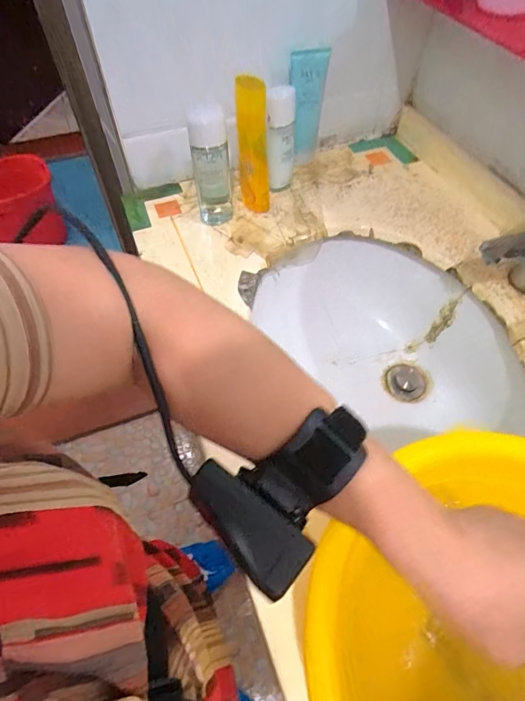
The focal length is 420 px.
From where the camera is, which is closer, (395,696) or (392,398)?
(395,696)

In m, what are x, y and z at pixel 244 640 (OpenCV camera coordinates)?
(-0.043, 0.683, 0.979)

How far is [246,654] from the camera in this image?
0.961 m

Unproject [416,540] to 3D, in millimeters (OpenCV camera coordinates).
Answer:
(75, 92, 201)

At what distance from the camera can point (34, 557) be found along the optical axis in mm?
158

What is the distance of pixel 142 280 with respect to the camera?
0.224 meters

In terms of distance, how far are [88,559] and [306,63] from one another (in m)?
0.664

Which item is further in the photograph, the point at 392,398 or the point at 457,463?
the point at 392,398

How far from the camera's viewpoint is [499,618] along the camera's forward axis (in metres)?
0.195

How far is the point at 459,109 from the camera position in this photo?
677 millimetres

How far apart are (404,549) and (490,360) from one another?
504 millimetres

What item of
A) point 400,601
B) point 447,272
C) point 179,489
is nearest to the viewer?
point 400,601

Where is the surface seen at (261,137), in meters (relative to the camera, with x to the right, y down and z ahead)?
(-0.001, -0.294, 0.574)

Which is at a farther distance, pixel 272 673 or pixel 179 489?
pixel 179 489

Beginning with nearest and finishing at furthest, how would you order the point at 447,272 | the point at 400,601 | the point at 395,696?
the point at 395,696, the point at 400,601, the point at 447,272

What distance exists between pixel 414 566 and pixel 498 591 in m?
0.038

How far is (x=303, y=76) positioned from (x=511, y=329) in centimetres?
45.9

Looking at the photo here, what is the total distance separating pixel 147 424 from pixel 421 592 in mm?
1132

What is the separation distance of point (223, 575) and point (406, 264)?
82.9cm

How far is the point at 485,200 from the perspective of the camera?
25.05 inches

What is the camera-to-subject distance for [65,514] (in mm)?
176

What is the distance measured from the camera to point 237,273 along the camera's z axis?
0.573 m

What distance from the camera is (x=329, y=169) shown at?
71.0 cm
